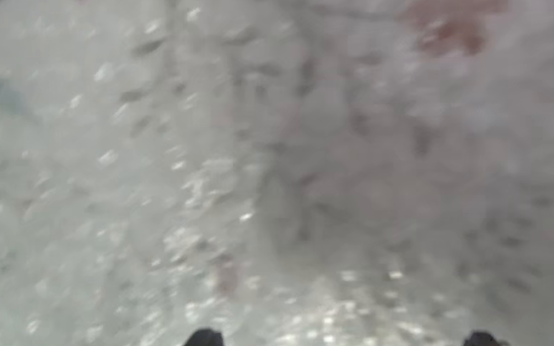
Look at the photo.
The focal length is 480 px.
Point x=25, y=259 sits 0.151 m from the camera.
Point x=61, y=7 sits 0.126 m from the camera.
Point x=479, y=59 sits 0.095 m from the camera.
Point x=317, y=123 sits 0.111 m from the camera.
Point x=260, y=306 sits 0.128 m from the camera.
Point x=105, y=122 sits 0.130 m from the camera.
